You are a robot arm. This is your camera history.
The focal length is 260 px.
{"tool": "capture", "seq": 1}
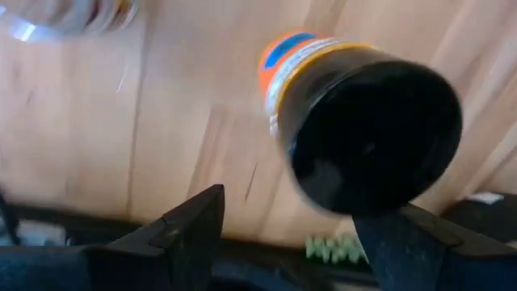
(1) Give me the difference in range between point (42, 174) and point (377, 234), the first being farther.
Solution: Approximately 94 mm
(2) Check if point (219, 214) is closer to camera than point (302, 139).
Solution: No
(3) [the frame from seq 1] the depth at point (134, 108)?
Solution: Approximately 163 mm
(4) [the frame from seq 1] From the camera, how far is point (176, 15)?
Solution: Approximately 142 mm
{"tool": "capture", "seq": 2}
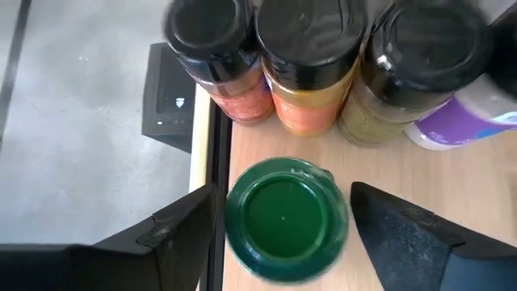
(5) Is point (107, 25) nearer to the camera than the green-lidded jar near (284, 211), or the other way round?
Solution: The green-lidded jar near (284, 211)
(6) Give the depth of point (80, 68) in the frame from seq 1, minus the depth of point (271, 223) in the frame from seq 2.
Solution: 64 mm
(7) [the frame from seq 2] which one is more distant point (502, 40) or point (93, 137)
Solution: Point (93, 137)
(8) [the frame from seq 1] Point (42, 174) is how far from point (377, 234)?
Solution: Approximately 209 mm
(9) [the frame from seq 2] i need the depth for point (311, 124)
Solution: Approximately 168 mm
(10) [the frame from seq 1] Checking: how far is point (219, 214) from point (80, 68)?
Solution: Approximately 125 mm
